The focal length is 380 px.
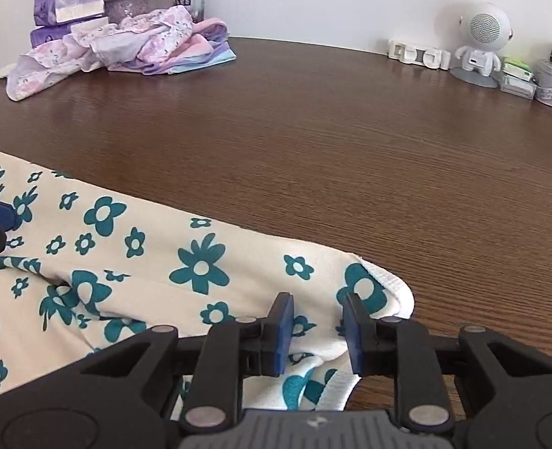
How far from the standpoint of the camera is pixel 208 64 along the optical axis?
496mm

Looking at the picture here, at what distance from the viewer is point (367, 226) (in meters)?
0.229

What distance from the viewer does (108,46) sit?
440 mm

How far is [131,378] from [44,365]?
0.107 metres

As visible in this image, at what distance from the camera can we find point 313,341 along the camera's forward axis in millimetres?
140

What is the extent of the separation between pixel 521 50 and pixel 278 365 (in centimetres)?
66.2

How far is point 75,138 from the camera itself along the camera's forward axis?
0.327 m

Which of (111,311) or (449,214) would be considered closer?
(111,311)

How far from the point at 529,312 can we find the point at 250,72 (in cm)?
43.0

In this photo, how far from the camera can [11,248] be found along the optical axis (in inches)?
7.73

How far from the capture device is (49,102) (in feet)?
1.362

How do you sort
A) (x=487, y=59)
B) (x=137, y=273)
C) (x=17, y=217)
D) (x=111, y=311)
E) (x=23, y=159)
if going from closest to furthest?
1. (x=111, y=311)
2. (x=137, y=273)
3. (x=17, y=217)
4. (x=23, y=159)
5. (x=487, y=59)

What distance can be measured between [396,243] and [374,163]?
0.093 meters

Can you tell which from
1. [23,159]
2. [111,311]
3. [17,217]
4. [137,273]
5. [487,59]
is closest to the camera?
[111,311]

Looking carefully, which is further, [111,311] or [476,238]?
[476,238]

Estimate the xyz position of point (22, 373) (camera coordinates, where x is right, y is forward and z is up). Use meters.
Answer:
(-0.116, 0.134, -0.067)

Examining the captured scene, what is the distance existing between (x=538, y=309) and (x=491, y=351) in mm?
139

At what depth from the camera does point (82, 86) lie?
45.7 cm

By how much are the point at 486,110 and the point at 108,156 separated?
1.402 feet

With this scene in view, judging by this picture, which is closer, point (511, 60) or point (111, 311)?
point (111, 311)

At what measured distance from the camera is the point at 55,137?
1.082ft

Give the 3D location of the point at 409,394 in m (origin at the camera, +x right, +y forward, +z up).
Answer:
(0.023, 0.060, -0.031)

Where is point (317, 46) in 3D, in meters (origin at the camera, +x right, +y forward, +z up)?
(0.067, 0.612, 0.309)
